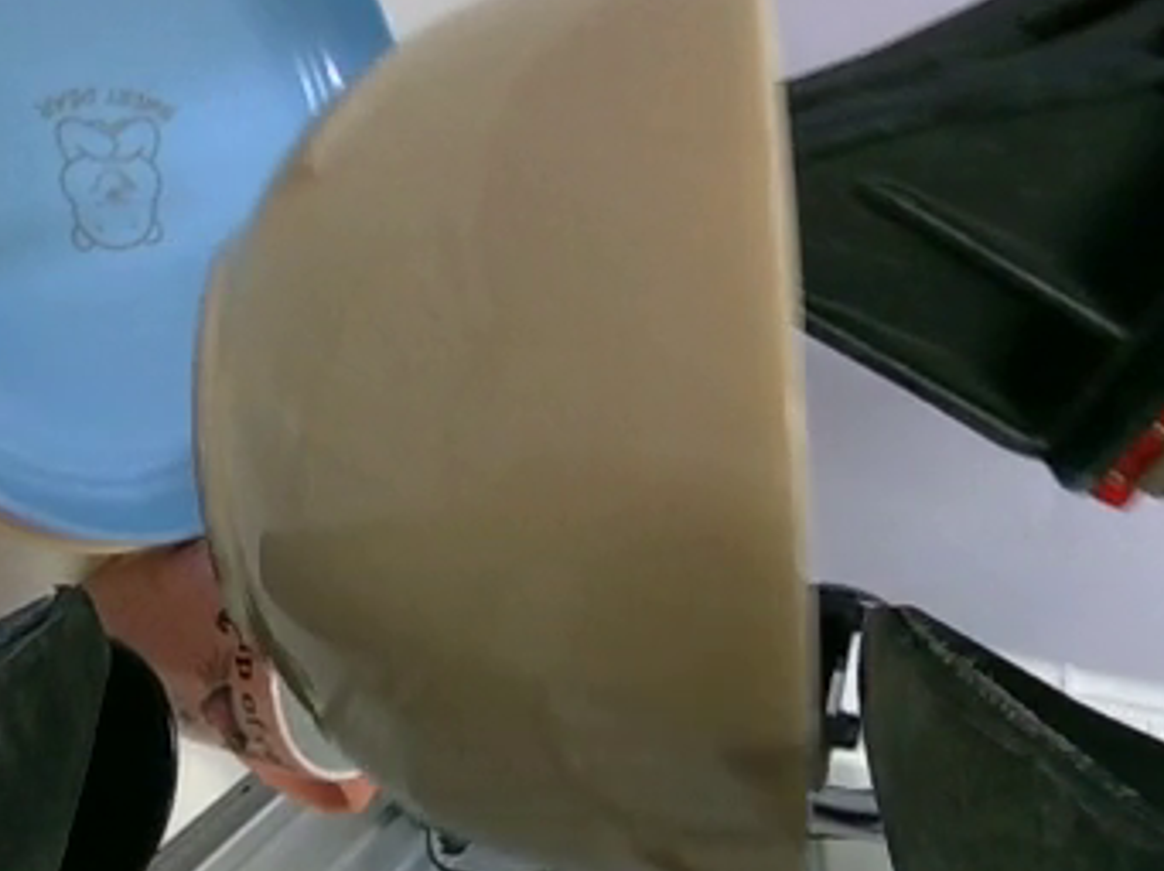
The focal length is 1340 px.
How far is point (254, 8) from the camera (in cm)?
40.1
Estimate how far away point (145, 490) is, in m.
0.379
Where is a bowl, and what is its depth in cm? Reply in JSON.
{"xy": [500, 387], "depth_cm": 11.4}
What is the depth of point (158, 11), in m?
0.378
